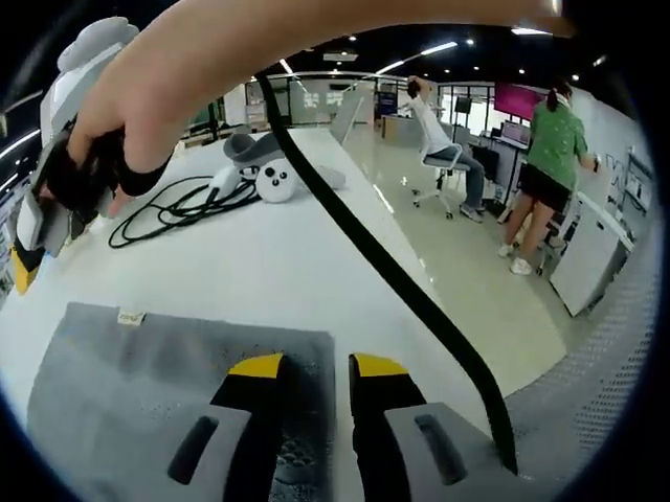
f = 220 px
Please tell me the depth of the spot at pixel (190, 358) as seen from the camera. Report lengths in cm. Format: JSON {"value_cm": 12}
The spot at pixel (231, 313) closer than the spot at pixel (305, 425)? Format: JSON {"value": false}
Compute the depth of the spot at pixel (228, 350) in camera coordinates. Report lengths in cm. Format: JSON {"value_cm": 13}
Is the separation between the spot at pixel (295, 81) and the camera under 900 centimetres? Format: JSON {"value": true}
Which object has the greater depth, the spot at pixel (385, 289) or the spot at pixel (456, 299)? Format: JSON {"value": "spot at pixel (456, 299)"}
